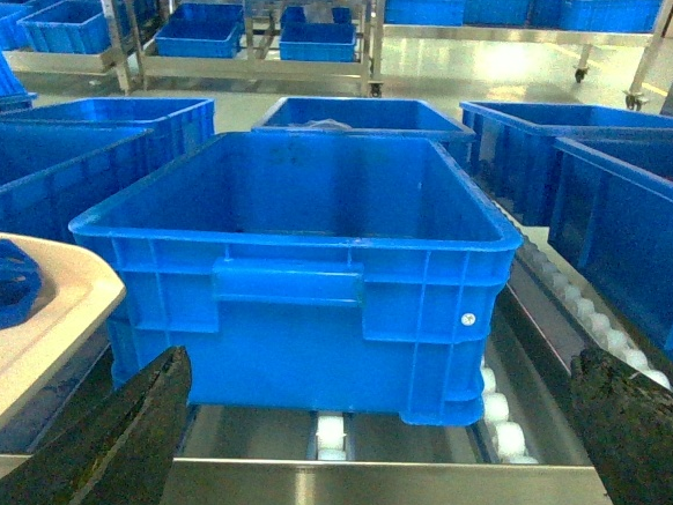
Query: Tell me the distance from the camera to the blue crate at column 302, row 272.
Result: 0.307 meters.
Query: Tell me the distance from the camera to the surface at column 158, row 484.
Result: 0.087 meters.
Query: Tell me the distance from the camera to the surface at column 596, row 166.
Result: 0.611 meters.
